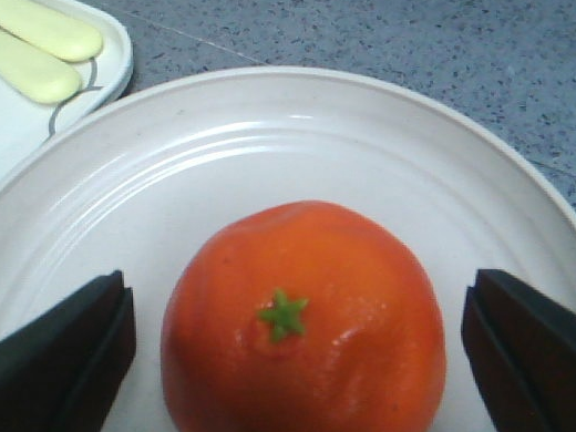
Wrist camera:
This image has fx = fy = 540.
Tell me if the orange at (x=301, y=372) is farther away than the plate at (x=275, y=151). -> no
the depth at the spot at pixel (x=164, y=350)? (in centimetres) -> roughly 12.8 centimetres
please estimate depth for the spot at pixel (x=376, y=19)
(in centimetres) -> roughly 24.6 centimetres
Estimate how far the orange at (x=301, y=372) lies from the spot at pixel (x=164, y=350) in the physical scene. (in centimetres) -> roughly 3.6 centimetres
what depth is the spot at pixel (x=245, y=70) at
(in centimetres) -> roughly 19.2 centimetres
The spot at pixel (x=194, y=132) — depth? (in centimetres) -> roughly 19.7 centimetres
